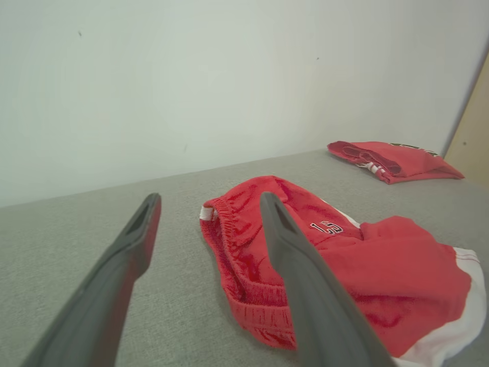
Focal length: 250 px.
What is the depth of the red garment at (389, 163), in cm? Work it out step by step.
Physical size ≈ 21.8 cm
Opposite edges: (343, 158), (458, 171)
Apparent size = sqrt((458 - 343)^2 + (171 - 158)^2) = 116 px
Depth = focal length * physical size / apparent size = 250 * 21.8 / 116 = 47.0 cm
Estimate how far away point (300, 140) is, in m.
0.753
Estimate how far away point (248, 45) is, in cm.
57.2
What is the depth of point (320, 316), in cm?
6.5
